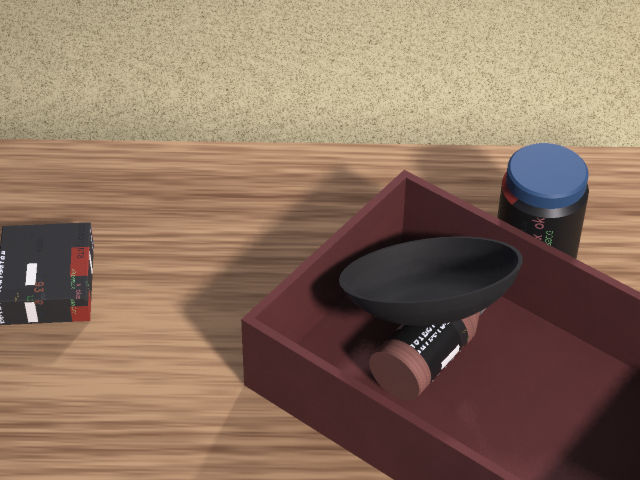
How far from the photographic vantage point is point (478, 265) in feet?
3.704

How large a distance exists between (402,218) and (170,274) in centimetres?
19.2

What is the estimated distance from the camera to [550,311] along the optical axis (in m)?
1.158

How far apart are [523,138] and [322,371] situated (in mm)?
1339

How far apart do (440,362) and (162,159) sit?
0.340 m

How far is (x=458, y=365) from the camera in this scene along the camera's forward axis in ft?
3.724

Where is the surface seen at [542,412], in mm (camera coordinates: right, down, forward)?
(164, 127, 1104)

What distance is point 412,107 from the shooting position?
7.769 feet

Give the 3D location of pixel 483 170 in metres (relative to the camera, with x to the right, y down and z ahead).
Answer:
(0.141, -0.060, 1.291)

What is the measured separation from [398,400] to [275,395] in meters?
0.092

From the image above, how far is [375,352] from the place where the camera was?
109.6cm

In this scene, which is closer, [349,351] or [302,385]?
[302,385]

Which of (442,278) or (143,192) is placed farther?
(143,192)

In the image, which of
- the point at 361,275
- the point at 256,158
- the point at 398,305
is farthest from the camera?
the point at 256,158

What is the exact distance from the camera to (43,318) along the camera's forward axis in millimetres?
1160

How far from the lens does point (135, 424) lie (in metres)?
1.097

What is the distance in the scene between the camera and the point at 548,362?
1138 millimetres
